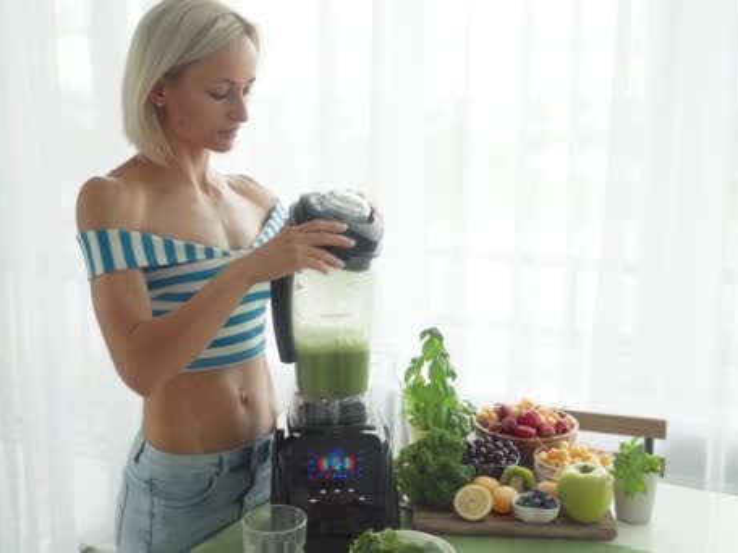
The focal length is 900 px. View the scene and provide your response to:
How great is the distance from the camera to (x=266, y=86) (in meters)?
2.53

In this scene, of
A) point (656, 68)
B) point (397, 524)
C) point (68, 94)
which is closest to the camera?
point (397, 524)

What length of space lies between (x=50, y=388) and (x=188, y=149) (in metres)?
1.64

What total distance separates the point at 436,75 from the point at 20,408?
1721 mm

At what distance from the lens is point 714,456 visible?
219 centimetres

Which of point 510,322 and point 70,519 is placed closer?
point 510,322

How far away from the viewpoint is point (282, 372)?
8.69 ft

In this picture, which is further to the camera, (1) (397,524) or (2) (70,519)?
(2) (70,519)

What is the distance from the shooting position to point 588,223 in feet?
7.32

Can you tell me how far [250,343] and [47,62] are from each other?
159cm

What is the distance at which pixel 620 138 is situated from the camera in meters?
2.14

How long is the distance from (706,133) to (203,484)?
142cm

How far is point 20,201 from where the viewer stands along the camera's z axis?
281 centimetres

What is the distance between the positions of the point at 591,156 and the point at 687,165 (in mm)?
228

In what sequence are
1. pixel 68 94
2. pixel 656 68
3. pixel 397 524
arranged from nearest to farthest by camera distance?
pixel 397 524
pixel 656 68
pixel 68 94

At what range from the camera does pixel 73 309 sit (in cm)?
284

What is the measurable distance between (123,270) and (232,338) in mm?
230

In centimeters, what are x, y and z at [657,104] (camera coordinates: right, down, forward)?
(69, -41, 211)

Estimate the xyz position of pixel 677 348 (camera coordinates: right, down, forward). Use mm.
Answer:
(771, 180, 2208)

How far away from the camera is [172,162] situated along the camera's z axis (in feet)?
4.93

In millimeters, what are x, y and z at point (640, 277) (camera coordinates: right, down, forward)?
(673, 2, 2199)

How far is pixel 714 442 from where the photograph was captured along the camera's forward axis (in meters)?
2.18
